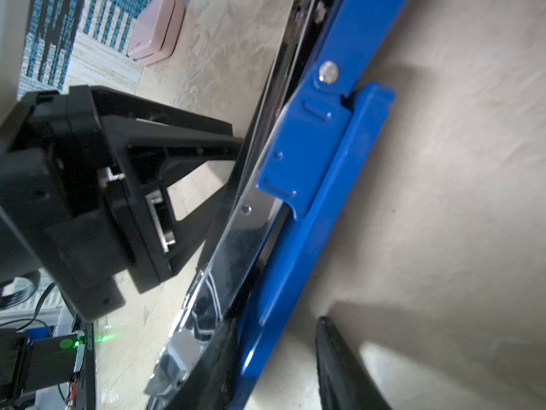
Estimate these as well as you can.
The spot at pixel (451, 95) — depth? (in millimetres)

78

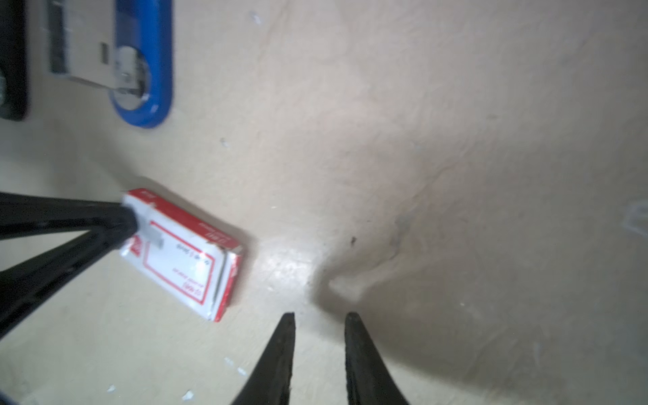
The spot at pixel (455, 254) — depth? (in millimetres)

87

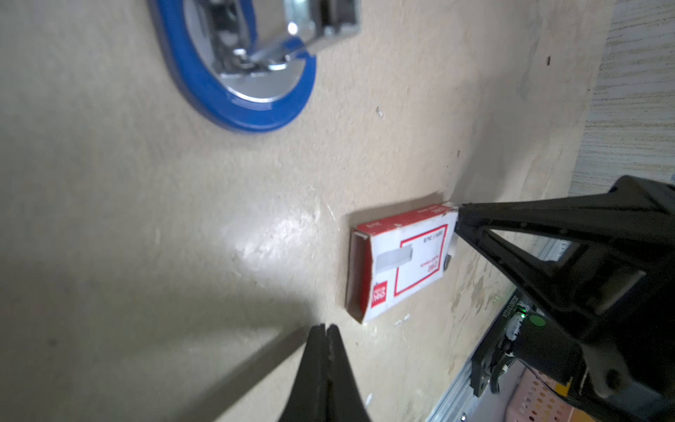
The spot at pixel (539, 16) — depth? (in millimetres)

173

